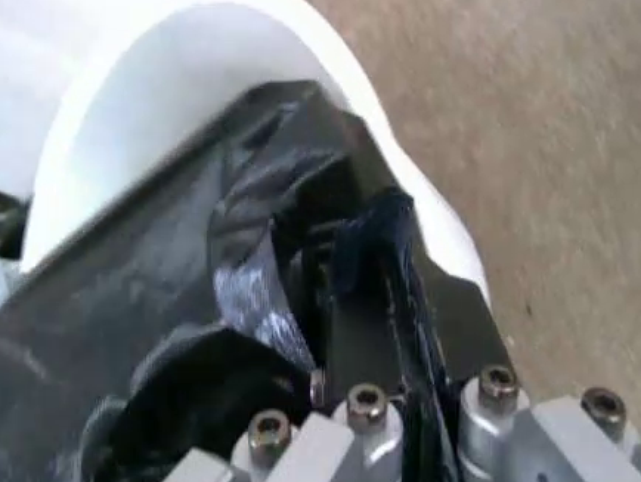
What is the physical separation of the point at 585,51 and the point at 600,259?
0.131 meters

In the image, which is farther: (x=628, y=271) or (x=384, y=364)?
(x=628, y=271)

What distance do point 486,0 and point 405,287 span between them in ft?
1.281

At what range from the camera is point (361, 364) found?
0.100 m

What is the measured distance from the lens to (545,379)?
0.388 meters

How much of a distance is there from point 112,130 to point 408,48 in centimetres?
29.2

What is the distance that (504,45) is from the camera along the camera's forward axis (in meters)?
0.430

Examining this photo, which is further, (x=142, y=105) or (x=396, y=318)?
(x=142, y=105)

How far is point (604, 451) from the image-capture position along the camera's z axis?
0.224ft

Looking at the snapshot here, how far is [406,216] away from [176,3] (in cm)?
18.5

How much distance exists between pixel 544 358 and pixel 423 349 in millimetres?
335

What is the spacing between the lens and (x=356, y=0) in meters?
0.515

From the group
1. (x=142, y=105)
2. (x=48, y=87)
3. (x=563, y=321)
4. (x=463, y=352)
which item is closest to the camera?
(x=463, y=352)

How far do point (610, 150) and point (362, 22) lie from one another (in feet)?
0.846

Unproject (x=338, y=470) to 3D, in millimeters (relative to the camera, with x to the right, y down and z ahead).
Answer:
(3, 27, 74)

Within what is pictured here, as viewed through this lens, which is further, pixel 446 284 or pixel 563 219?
pixel 563 219

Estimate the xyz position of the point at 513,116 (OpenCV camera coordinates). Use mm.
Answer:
(171, -83, 421)

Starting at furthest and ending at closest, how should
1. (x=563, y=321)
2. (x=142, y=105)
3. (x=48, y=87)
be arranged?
(x=48, y=87)
(x=563, y=321)
(x=142, y=105)

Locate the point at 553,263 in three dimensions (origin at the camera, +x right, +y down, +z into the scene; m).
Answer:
(0.196, 0.015, 0.393)

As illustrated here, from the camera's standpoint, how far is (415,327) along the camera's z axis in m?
0.110

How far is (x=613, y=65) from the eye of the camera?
38.2 cm

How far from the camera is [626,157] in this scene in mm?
371

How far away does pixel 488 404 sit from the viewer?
8.7 cm
